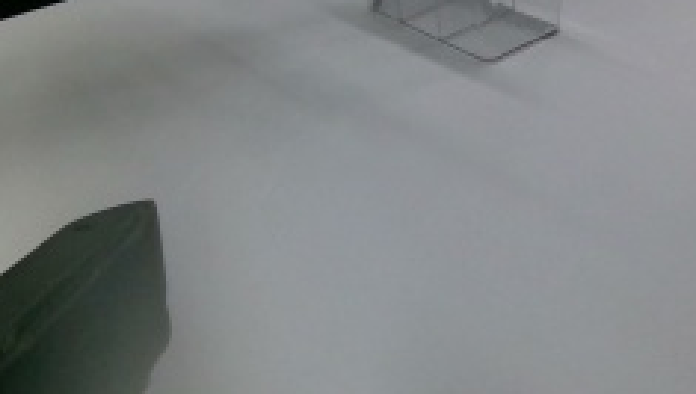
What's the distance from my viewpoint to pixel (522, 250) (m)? ~0.236 m
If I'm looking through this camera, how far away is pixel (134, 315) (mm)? ~77 mm
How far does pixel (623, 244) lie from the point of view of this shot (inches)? ~8.9 in
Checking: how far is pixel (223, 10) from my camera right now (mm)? ~476 mm
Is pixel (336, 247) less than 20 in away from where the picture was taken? yes
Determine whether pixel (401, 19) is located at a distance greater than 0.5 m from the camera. no
